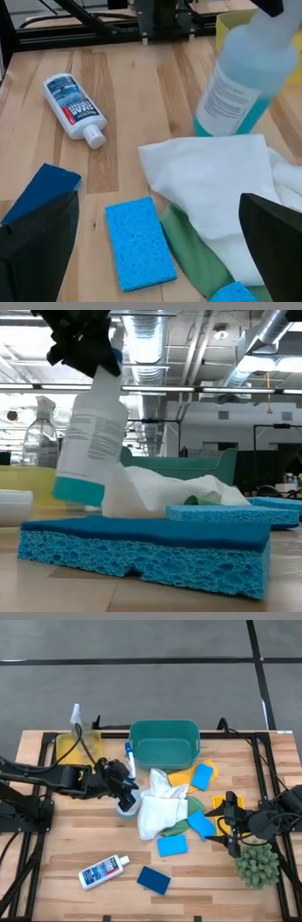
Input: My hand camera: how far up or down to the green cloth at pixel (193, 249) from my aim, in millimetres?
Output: down by 164
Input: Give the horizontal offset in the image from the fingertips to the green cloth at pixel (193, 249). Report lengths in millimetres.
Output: right by 59
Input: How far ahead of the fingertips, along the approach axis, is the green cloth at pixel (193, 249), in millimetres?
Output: 175
